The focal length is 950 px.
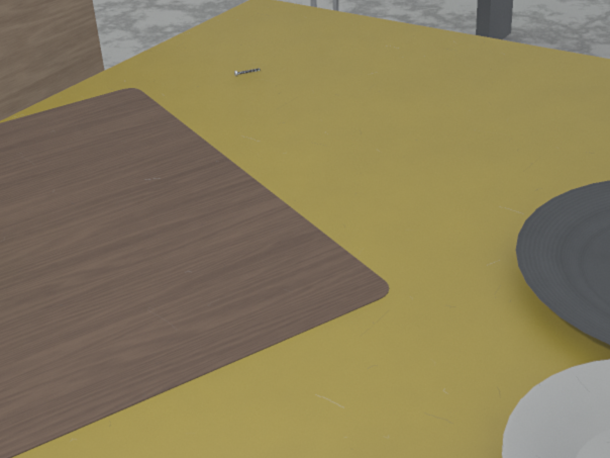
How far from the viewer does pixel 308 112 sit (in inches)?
34.74

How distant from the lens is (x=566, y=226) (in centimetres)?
67.3

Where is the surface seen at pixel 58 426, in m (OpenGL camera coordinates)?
(-0.141, -0.113, -0.539)

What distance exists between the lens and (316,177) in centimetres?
77.6

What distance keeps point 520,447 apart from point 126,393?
229mm

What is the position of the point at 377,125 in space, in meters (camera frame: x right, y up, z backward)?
(0.065, 0.092, -0.851)

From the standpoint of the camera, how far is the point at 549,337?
0.59m

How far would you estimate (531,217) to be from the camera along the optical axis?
0.68 metres

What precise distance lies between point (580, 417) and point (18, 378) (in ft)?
1.08

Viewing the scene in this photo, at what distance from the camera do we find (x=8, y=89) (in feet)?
4.24

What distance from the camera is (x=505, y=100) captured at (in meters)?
0.88

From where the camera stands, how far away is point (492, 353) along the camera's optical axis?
57.7 cm

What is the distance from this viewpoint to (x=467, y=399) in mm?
543

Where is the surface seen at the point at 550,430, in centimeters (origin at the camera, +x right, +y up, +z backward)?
(13.0, -10.6, -50.3)
